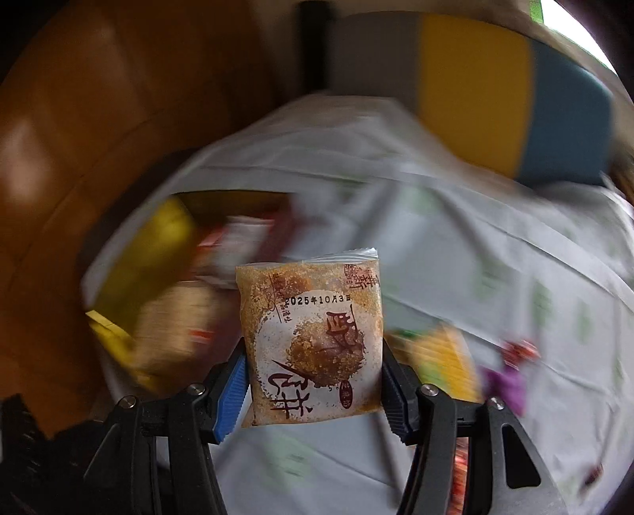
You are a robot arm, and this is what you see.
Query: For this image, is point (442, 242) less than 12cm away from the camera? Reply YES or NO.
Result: NO.
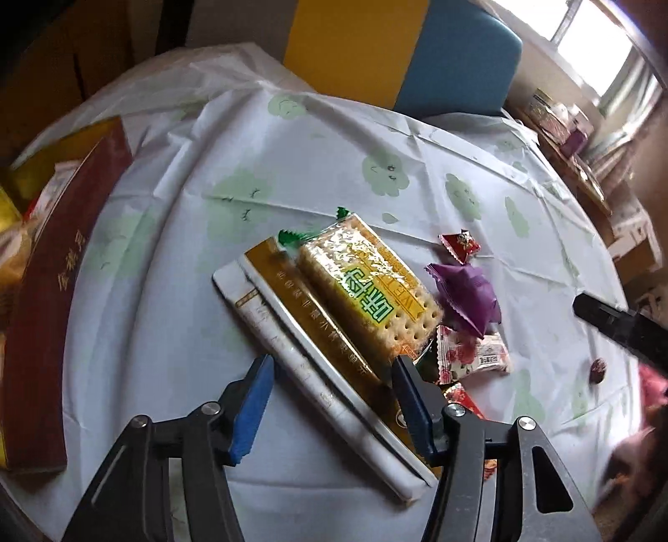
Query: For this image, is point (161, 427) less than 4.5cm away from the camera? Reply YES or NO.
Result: NO.
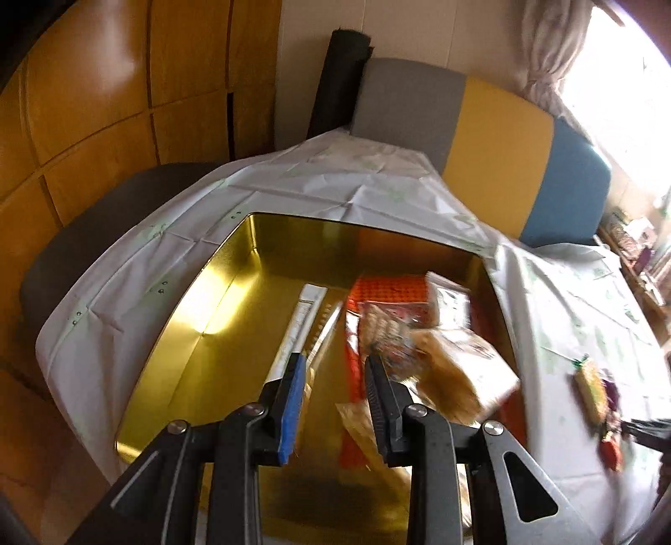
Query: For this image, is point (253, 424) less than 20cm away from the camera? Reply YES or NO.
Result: YES.
